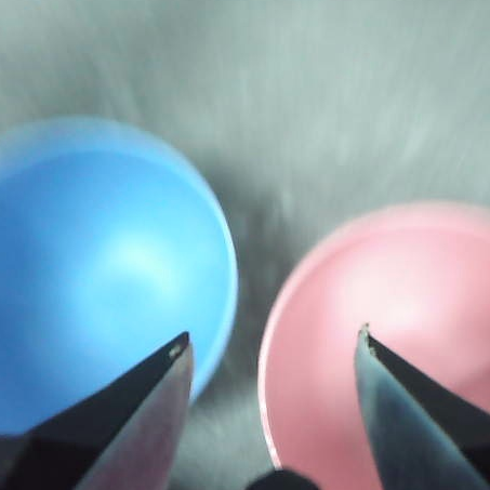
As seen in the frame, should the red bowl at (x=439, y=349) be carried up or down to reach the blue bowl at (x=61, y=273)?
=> up
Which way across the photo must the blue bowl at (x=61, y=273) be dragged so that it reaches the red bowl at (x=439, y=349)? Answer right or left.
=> right
